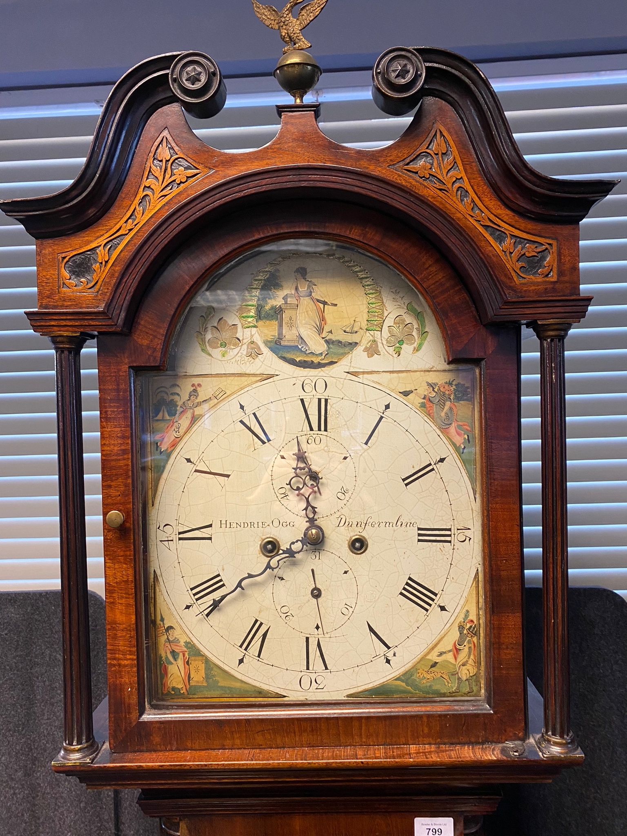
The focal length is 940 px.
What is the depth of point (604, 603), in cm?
115.0
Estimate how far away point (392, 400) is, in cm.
92.4
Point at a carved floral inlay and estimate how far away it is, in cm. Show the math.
Position in the image: (463, 196)
Opposite edges: (420, 148), (555, 280)
Size in the image = √((555 - 420)² + (280 - 148)²) = 189 px
True size ≈ 17.8 cm
Distance = focal length × true size / size in the image = 940 × 17.8 / 189 = 88.5 cm
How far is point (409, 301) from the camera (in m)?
0.924
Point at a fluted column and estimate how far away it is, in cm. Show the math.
Position in the image: (74, 554)
Opposite edges: (67, 334), (80, 758)
Size in the image = √((80 - 67)² + (758 - 334)²) = 424 px
True size ≈ 40.2 cm
Distance = focal length × true size / size in the image = 940 × 40.2 / 424 = 89.1 cm
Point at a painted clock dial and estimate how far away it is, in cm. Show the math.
Position in the image: (314, 491)
Opposite edges: (297, 240), (323, 698)
Size in the image = √((323 - 297)² + (698 - 240)²) = 459 px
True size ≈ 44.9 cm
Distance = focal length × true size / size in the image = 940 × 44.9 / 459 = 92.0 cm
